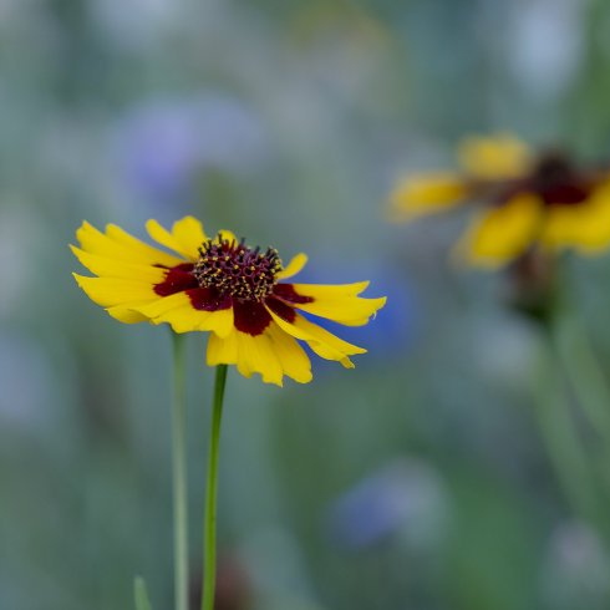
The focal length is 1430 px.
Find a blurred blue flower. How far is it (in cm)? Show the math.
Pixel: (186, 145)
Edges: (117, 161), (260, 125)
Size in the image = sqrt((260 - 117)^2 + (161 - 125)^2) = 147 px
Physical size: about 3.1 cm
Distance from the camera = focal length * physical size / size in the image = 1430 * 3.1 / 147 = 30.2 cm
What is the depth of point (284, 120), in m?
0.35
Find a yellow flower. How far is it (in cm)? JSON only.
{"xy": [550, 196], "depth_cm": 19.7}
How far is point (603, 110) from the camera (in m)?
0.34
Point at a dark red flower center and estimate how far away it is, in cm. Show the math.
Pixel: (543, 183)
Edges: (472, 191), (599, 177)
Size in the image = sqrt((599 - 472)^2 + (191 - 177)^2) = 128 px
Physical size: about 1.8 cm
Distance from the camera = focal length * physical size / size in the image = 1430 * 1.8 / 128 = 20.1 cm
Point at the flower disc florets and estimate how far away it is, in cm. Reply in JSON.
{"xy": [237, 269], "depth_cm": 15.4}
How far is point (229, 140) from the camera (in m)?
0.31
